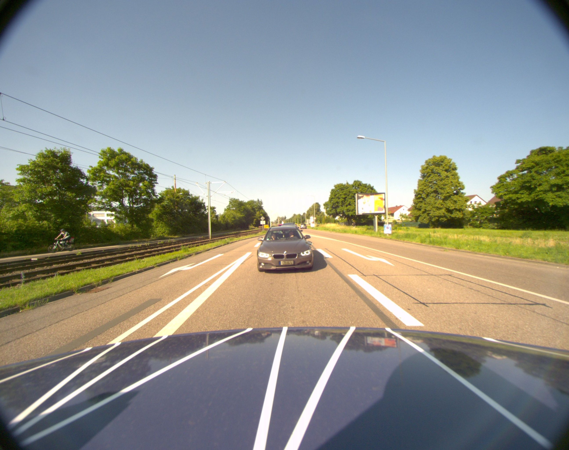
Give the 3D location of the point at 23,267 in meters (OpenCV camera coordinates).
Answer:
(-13.24, 2.02, 10.11)

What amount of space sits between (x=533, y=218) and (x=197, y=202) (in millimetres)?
58419

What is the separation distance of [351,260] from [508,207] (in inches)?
1452

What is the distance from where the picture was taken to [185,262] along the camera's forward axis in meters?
9.78

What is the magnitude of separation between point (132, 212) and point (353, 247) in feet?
89.8

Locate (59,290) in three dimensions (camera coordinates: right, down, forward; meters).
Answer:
(-6.22, 1.74, 5.49)

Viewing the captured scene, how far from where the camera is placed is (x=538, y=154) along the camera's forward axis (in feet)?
87.7

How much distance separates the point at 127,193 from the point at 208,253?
2215 centimetres

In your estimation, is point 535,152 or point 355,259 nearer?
point 355,259

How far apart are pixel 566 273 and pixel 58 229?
3223cm

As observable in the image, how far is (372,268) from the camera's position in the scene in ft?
23.7

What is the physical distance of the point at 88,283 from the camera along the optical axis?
6.18m

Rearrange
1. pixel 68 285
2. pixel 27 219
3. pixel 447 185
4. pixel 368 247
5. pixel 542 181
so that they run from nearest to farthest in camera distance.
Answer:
pixel 68 285, pixel 368 247, pixel 27 219, pixel 542 181, pixel 447 185

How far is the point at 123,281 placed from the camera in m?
6.74

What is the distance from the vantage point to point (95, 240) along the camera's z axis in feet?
70.2

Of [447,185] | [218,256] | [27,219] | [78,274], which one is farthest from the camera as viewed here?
[447,185]

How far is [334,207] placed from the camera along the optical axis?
212ft

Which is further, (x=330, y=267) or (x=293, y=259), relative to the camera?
(x=330, y=267)

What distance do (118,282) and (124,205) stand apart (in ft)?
82.5

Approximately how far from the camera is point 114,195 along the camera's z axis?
79.6 ft

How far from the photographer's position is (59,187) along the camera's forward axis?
1837 cm

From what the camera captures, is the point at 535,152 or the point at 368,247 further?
the point at 535,152

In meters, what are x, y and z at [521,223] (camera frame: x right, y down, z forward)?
(39.10, -0.59, 33.09)
